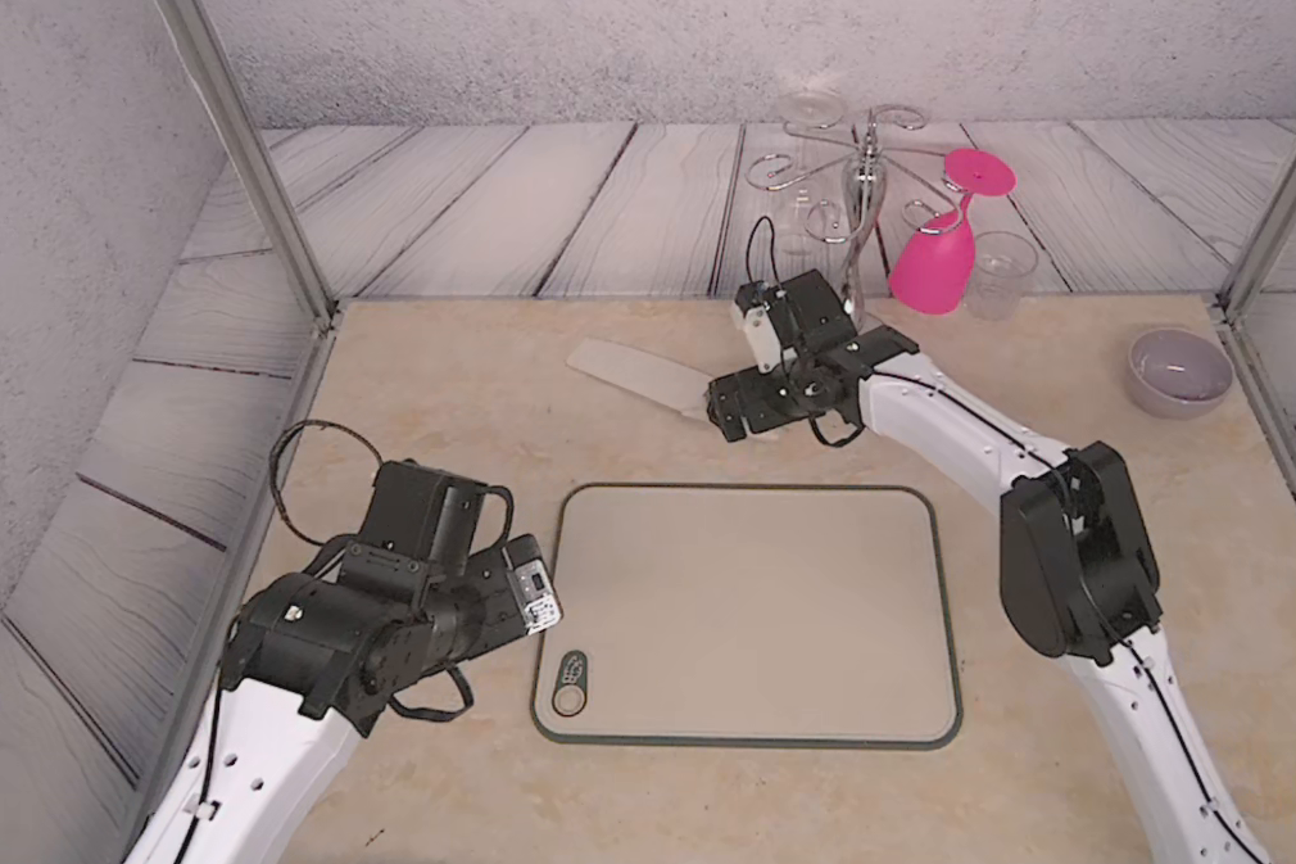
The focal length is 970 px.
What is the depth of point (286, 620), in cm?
49.6
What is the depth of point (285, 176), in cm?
113.1
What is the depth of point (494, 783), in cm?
85.7
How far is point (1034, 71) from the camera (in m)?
1.034
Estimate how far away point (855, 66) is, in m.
1.030
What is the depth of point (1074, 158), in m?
1.116
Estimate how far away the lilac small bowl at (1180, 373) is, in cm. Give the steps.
Edge pixels: (1124, 373), (1237, 373)
True span ≈ 13.3 cm
Apparent span = 1237 − 1124 = 113 px
Depth = focal length × true span / apparent span = 970 × 13.3 / 113 = 114.2 cm
